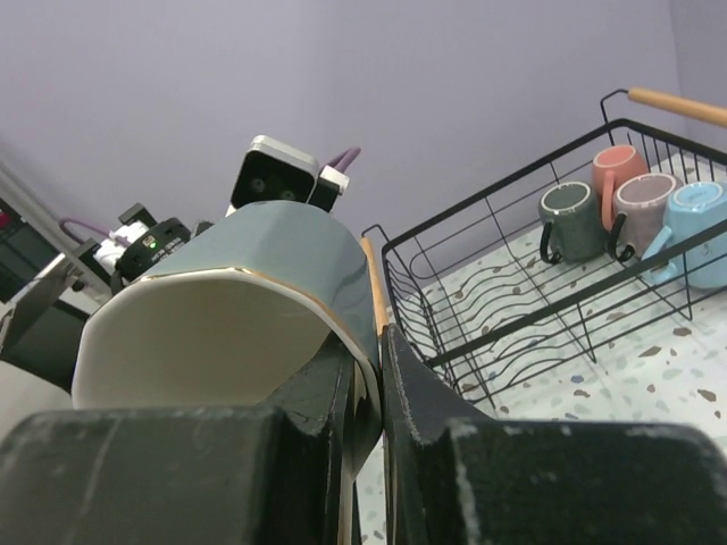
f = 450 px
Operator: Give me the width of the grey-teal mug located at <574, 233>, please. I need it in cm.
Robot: 8.1 centimeters
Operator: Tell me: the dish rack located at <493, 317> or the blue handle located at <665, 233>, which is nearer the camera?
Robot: The blue handle
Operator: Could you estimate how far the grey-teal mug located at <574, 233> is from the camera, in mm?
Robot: 658 millimeters
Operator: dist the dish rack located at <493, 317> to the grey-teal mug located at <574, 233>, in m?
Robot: 0.176 meters
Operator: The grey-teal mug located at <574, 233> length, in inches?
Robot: 4.9 inches
